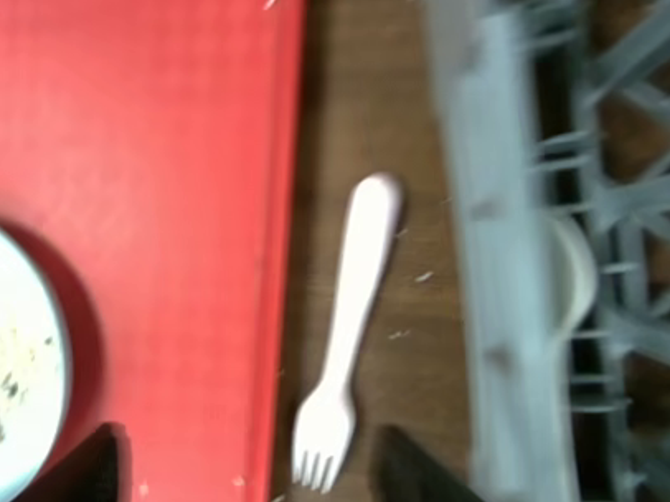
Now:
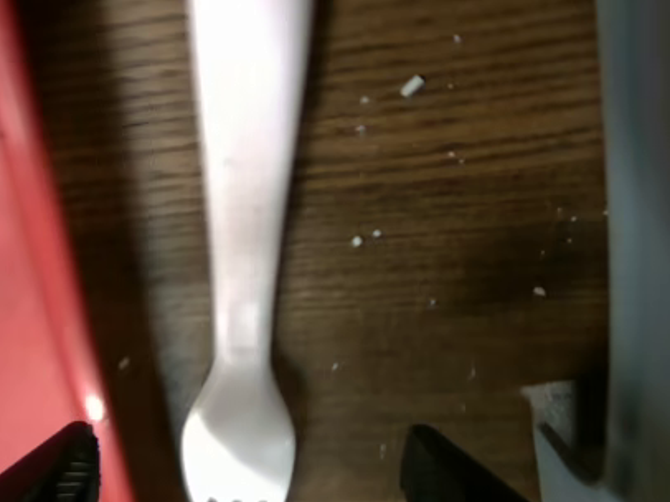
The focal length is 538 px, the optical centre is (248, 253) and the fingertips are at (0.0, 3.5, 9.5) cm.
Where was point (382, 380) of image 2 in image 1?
[399, 408]
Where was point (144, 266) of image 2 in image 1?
[303, 331]
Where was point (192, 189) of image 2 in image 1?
[328, 302]
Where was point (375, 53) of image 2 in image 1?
[410, 262]
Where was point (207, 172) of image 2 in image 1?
[336, 296]
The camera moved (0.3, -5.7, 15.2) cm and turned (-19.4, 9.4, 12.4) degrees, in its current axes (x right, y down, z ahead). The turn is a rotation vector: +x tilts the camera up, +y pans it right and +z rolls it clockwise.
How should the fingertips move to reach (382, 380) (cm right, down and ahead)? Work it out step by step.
In image 1: (399, 408)
Lens distortion: small
Corrected for the turn = (399, 408) rotated by (19.4, -9.4, -12.4) degrees = (313, 196)
Shift in y = 196 - 380 = -184 px
Pixels from centre = 196 - 253 = -57 px
Depth = (focal length * move down - pixels from centre * move ahead) / shift = (538 * (-5.7) - (-57) * 15.2) / (-184) = (-3066.6 - (-866.4)) / (-184) = -2200.2 / (-184) = 12.0 cm
Right of the camera = (x - centre x) * depth / focal length = (382 - 248) * 12.0 / 538 = 3.0 cm
Down from the camera = (y - centre y) * depth / focal length = (380 - 253) * 12.0 / 538 = 2.8 cm
From the fingertips = (right, down, depth) - fingertips = (3.0, 2.8, 12.0) - (0.0, 3.5, 9.5) = (3.0, -0.7, 2.5) cm
Would the fingertips close on that exact spot? no
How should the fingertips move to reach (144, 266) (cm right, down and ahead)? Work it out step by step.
In image 1: (303, 331)
Lens distortion: small
Corrected for the turn = (303, 331) rotated by (19.4, -9.4, -12.4) degrees = (210, 144)
Shift in y = 144 - 266 = -122 px
Pixels from centre = 144 - 253 = -109 px
Depth = (focal length * move down - pixels from centre * move ahead) / shift = (538 * (-5.7) - (-109) * 15.2) / (-122) = (-3066.6 - (-1656.8)) / (-122) = -1409.8 / (-122) = 11.6 cm
Right of the camera = (x - centre x) * depth / focal length = (144 - 248) * 11.6 / 538 = -2.2 cm
Down from the camera = (y - centre y) * depth / focal length = (266 - 253) * 11.6 / 538 = 0.3 cm
From the fingertips = (right, down, depth) - fingertips = (-2.2, 0.3, 11.6) - (0.0, 3.5, 9.5) = (-2.2, -3.2, 2.1) cm
Would the fingertips close on that exact spot? no
